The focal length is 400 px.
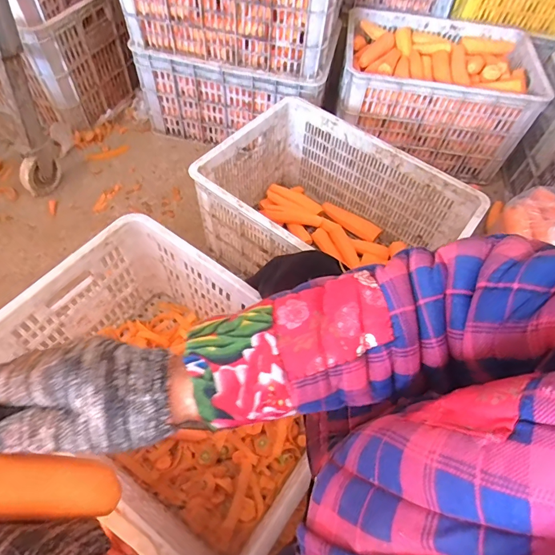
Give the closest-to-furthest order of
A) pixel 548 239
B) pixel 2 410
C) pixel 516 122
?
pixel 2 410, pixel 548 239, pixel 516 122

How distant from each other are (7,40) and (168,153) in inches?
17.88

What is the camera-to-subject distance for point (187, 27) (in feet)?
3.117

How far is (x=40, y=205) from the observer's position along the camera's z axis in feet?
3.577

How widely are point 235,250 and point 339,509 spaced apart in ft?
2.451

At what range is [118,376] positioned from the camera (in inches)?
9.63

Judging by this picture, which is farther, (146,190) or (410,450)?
(146,190)

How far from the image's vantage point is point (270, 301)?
0.945 feet

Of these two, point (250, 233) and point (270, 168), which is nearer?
point (250, 233)

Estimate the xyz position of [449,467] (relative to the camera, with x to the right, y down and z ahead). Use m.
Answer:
(0.077, 0.085, 0.177)

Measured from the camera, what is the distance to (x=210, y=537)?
68.8cm

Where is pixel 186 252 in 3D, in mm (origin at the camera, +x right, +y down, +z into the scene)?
(-162, -45, 711)

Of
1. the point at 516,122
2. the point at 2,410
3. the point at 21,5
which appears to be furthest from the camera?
the point at 516,122

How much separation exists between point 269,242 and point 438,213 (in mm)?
396

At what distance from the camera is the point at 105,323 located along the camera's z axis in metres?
0.849

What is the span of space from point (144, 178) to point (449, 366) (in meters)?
1.063

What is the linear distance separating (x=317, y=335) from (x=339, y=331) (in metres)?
0.015

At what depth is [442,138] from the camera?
110.5 cm

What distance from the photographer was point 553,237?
761mm

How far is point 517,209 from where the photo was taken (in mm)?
787

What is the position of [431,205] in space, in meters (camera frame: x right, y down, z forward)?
(0.347, -0.162, 0.888)

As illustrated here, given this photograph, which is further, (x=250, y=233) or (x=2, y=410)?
(x=250, y=233)

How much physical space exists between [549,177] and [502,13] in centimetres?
55.1
